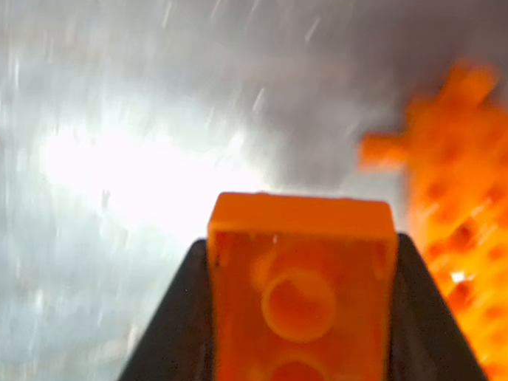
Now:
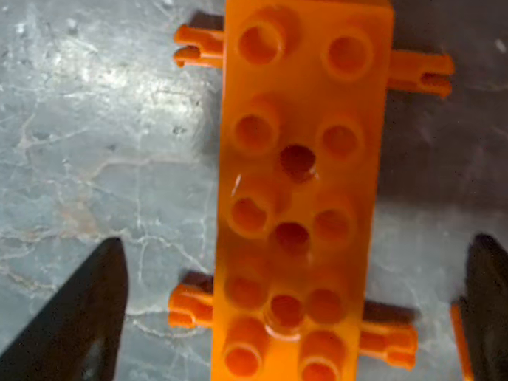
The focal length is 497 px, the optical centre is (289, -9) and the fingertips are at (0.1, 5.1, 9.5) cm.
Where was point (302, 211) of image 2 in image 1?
[471, 271]
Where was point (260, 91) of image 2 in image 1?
[440, 184]
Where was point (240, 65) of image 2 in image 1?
[426, 166]
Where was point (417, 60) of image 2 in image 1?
out of view
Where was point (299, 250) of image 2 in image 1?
[469, 301]
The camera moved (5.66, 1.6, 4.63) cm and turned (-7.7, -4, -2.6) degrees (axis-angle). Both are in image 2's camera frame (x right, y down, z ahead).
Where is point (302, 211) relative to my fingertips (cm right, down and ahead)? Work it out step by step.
Match in image 1: (471, 271)
Lens distortion: small
With the camera's turn undone = (471, 271) rotated by (7.7, 4, 2.6) degrees = (487, 203)
Parallax in x = 487 - 302 = 185 px
Pixels from centre = 487 - 289 = 198 px
Depth = (focal length · move right - pixels from centre · move ahead) / parallax = (497 · 5.66 - 198 · 4.63) / 185 = (2813.02 - 916.74) / 185 = 1896.28 / 185 = 10.3 cm
Right of the camera ≈ 0.3 cm
Down from the camera ≈ 4.2 cm
From the fingertips = (right, down, depth) - fingertips = (0.3, 4.2, 10.3) - (0.1, 5.1, 9.5) = (0.2, -0.9, 0.8) cm
Between the fingers? maybe
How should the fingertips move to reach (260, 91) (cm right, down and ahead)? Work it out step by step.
Match in image 1: (440, 184)
Lens distortion: small
With the camera's turn undone = (440, 184) rotated by (7.7, 4, 2.6) degrees = (464, 121)
Parallax in x = 464 - 260 = 204 px
Pixels from centre = 464 - 289 = 175 px
Depth = (focal length · move right - pixels from centre · move ahead) / parallax = (497 · 5.66 - 175 · 4.63) / 204 = (2813.02 - 810.25) / 204 = 2002.77 / 204 = 9.8 cm
Right of the camera ≈ -0.6 cm
Down from the camera ≈ 1.8 cm
From the fingertips = (right, down, depth) - fingertips = (-0.6, 1.8, 9.8) - (0.1, 5.1, 9.5) = (-0.7, -3.3, 0.3) cm
Between the fingers? no
